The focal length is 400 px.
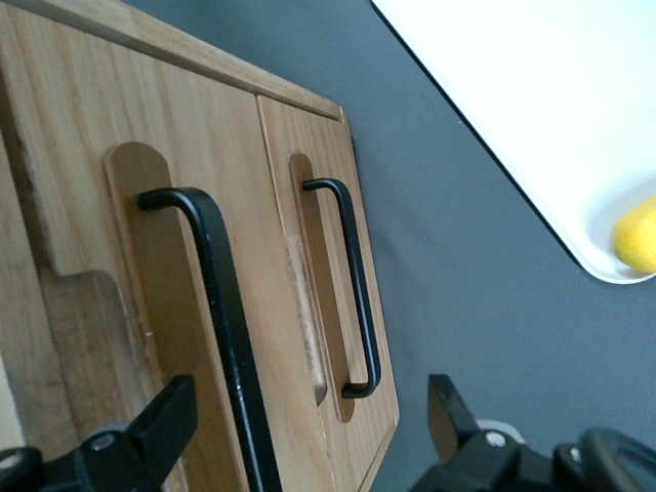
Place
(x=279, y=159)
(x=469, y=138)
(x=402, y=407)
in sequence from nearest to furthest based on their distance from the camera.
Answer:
(x=279, y=159) < (x=469, y=138) < (x=402, y=407)

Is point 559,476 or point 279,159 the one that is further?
point 279,159

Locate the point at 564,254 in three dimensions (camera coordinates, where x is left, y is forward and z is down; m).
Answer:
(-0.205, 0.348, 0.007)

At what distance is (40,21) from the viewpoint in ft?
0.449

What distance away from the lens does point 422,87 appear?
0.373 m

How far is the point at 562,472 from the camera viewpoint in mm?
87

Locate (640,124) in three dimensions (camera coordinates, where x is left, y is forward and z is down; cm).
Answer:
(-24.3, 30.9, -9.6)

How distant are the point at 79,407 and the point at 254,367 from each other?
0.061 metres

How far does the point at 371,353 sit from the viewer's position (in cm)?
29.4

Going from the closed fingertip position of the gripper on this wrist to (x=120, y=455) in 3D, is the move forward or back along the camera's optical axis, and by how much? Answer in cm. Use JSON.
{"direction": "back", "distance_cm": 6.1}

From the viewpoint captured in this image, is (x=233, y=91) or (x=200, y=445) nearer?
(x=200, y=445)

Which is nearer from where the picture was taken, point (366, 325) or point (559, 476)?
point (559, 476)

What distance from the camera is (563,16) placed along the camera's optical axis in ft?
1.042

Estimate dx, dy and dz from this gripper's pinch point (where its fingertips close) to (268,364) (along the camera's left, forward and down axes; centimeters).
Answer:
(2.8, 7.3, 1.5)

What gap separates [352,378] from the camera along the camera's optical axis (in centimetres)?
32.0

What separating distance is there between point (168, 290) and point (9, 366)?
0.060m

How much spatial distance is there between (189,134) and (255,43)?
29.1cm

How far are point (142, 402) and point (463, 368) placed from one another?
0.331 meters

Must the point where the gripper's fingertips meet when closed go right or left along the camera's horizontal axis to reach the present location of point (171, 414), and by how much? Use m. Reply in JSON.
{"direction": "left", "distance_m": 0.041}

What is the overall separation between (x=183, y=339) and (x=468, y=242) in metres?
0.290

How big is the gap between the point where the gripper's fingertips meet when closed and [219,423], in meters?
0.056

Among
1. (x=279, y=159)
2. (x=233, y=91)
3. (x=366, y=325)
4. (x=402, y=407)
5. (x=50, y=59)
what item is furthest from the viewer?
(x=402, y=407)

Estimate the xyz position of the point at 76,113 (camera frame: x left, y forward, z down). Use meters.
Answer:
(0.094, 0.143, -0.049)

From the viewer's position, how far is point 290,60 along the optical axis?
42.0 centimetres

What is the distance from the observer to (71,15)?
0.480 ft

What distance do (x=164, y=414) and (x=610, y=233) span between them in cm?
35.8

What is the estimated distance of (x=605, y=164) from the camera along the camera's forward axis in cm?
32.2
